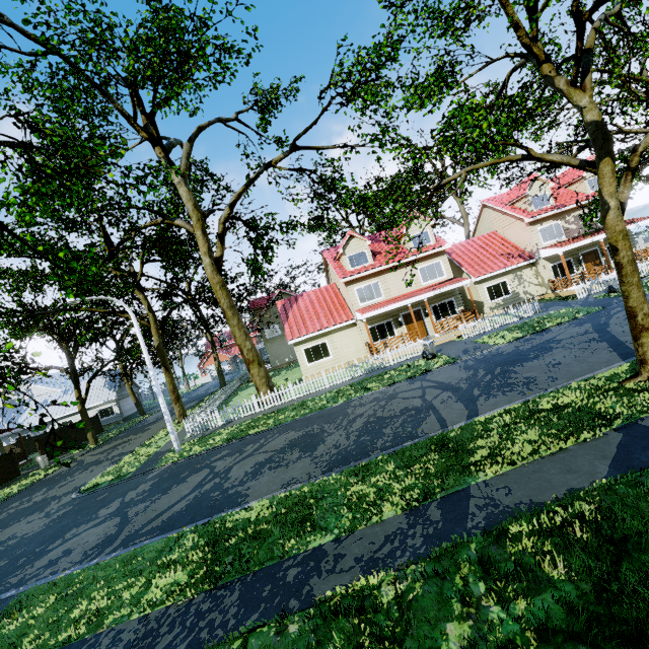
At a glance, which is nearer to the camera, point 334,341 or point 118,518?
point 118,518

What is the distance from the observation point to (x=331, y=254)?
26688 mm

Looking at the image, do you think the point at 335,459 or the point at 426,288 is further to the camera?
the point at 426,288

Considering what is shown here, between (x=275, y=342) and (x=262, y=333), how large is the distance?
2.04 meters

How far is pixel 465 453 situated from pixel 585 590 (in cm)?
384

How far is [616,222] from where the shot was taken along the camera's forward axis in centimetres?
776

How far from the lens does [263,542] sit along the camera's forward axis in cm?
679

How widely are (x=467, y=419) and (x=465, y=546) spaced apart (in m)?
5.11

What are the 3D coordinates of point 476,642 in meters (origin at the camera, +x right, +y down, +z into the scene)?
(1.60, 3.36, 3.43)

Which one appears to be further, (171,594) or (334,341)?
(334,341)

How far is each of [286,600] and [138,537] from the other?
20.6 feet

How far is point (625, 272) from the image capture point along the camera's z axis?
7.86 m

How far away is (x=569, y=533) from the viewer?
174 inches

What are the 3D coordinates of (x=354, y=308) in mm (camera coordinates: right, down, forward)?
(2187, -1149, 23719)

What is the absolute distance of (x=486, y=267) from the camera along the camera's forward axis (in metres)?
25.5

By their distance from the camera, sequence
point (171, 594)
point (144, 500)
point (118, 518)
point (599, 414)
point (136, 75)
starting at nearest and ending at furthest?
1. point (171, 594)
2. point (599, 414)
3. point (118, 518)
4. point (144, 500)
5. point (136, 75)

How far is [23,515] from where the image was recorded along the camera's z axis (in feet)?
48.5

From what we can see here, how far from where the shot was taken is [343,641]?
3.96 m

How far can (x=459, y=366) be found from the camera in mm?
15383

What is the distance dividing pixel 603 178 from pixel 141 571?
45.8ft

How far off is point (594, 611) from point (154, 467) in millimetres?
16661

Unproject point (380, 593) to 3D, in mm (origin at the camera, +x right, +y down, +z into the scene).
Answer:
(800, 3828, 4613)

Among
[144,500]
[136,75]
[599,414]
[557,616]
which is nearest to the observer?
[557,616]
